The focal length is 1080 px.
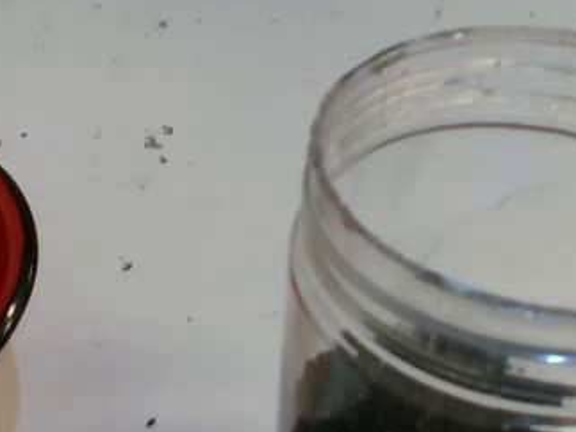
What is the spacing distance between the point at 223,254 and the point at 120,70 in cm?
13.1

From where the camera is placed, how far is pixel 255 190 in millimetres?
421

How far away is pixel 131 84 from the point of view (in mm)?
475

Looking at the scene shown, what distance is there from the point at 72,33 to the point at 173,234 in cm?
15.2

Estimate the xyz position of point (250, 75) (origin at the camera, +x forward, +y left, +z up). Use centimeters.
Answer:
(48.4, 1.7, 6.2)

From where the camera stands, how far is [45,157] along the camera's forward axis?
43.3 centimetres

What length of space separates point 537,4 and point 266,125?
0.544 feet

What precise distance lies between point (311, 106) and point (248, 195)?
67 millimetres

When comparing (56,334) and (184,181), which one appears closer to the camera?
(56,334)

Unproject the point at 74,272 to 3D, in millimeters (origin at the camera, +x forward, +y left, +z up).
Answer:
(383, 77, -20)

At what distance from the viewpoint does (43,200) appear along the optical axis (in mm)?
412

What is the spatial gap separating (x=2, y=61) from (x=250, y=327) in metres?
0.199

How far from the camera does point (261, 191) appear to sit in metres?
0.420

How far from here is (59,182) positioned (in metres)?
0.421

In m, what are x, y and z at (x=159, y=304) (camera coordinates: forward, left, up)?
(0.371, 0.045, -0.031)

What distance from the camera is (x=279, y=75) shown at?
484 mm

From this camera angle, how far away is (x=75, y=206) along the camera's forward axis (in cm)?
41.0

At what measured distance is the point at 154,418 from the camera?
0.332 metres

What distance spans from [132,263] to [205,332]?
44mm

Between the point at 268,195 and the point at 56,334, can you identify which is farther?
the point at 268,195
